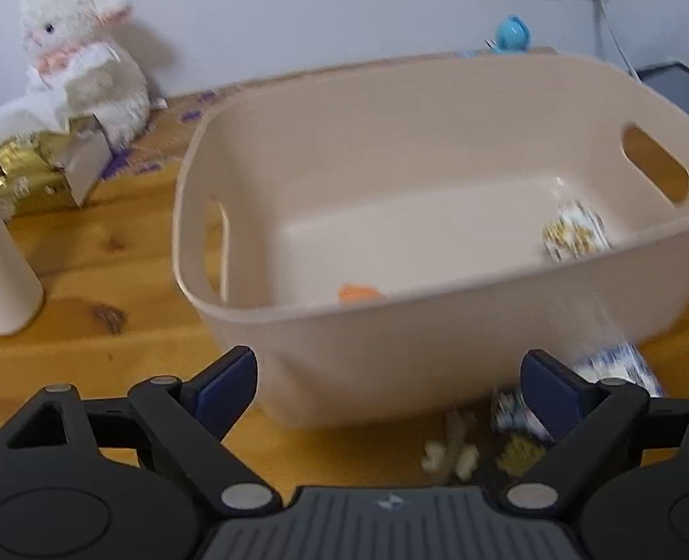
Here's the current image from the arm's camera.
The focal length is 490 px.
From the viewpoint of this photo, the spot at [673, 12] is 58.7 centimetres away.
The depth at the spot at [496, 145] is 36.5 centimetres.
The image puts the spot at [373, 163] at a depth of 36.5 centimetres.
The spot at [74, 270] is at a depth of 39.3 centimetres.
The spot at [189, 265] lies at roughly 21.1 centimetres from the camera.
The segment joining the spot at [596, 391] and the spot at [496, 145] has a length of 30.4 centimetres.
The depth at the spot at [383, 391] is 22.9 centimetres.
The spot at [596, 391] is at a depth of 10.0 centimetres.
